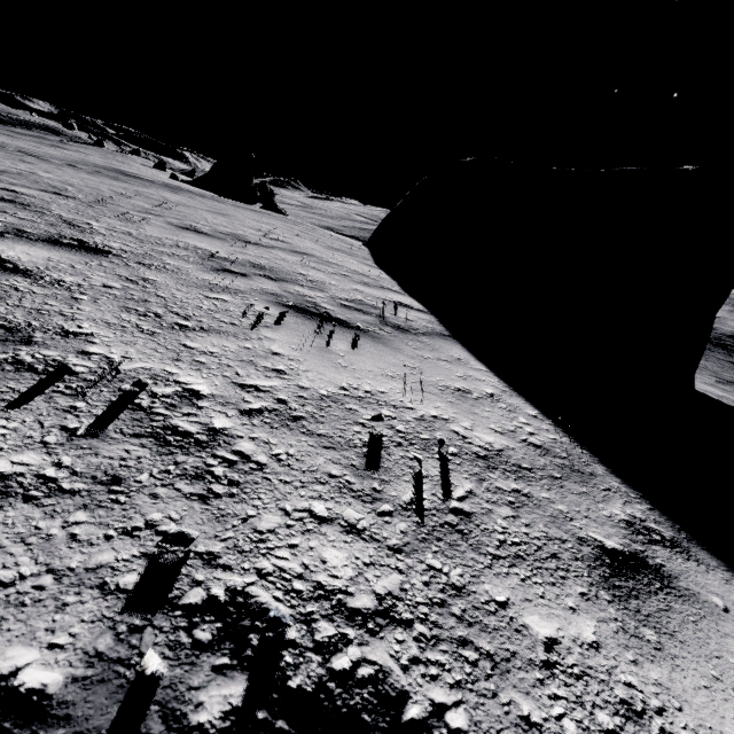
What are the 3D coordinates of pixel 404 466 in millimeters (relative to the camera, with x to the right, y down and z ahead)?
(161, 428, 1582)

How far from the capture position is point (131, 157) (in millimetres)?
53812

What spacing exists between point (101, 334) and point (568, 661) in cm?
234

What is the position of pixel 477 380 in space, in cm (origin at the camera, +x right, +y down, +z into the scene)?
(92, 11, 305)

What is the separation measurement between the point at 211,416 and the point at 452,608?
3.63 feet

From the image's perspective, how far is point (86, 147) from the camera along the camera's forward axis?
1882 inches

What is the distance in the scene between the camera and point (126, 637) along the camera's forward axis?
743 millimetres

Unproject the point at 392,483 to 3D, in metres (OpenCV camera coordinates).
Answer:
(0.10, 0.46, 1.45)

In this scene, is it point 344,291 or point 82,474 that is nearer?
point 82,474

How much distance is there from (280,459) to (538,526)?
106 centimetres

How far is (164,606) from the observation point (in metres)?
0.81

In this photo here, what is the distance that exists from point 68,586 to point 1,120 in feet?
276

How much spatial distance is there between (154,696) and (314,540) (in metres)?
0.49

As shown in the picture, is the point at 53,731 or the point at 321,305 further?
the point at 321,305

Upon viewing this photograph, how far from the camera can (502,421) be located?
7.77 feet

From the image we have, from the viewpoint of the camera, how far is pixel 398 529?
1.23 meters

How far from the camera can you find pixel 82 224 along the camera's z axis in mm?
4207

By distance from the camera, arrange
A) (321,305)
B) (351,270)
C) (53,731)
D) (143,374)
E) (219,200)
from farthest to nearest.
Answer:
(219,200)
(351,270)
(321,305)
(143,374)
(53,731)

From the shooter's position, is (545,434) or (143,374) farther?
(545,434)

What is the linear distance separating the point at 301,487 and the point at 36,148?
29.8 m

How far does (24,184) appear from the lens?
6.22 meters

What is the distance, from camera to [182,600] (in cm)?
84

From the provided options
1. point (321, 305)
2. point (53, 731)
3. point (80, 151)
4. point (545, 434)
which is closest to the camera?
point (53, 731)
